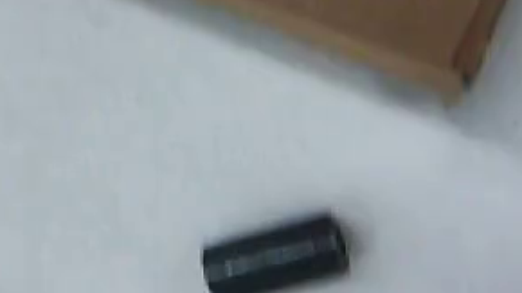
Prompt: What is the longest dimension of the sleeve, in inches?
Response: 1.5 inches

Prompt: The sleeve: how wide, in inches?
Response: 0.7 inches

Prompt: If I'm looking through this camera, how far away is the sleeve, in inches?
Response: 8.8 inches

